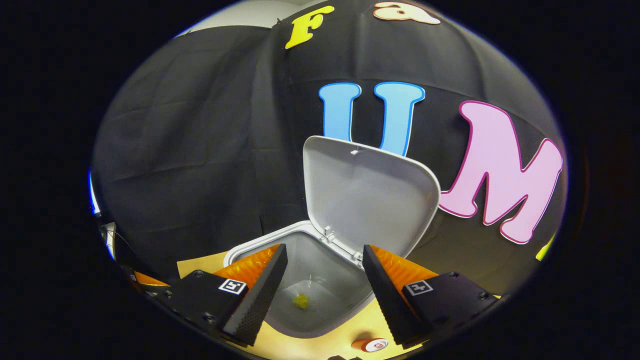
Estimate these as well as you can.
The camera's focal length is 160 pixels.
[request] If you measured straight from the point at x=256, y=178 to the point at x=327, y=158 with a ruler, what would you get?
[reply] 53 cm
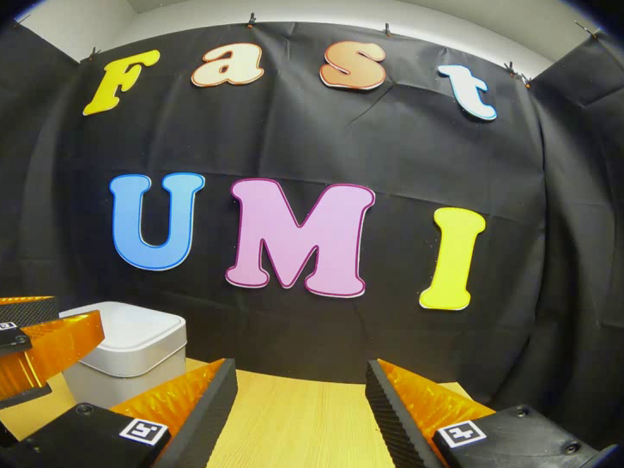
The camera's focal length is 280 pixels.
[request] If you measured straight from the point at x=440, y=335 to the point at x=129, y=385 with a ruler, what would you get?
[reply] 69 cm
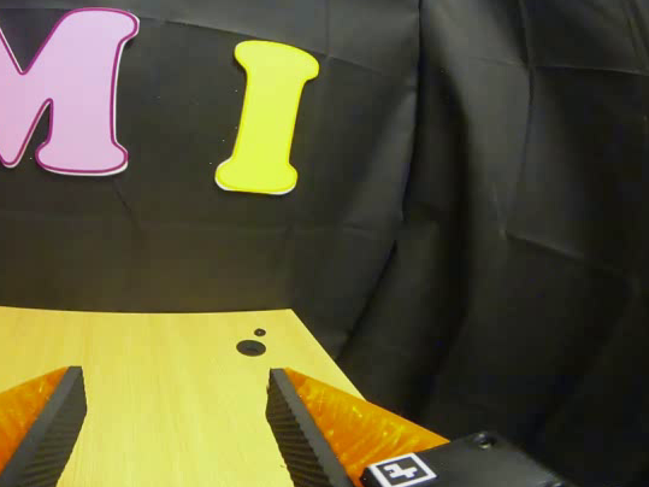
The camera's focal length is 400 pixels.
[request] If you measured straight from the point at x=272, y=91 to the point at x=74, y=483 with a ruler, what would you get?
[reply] 68 cm
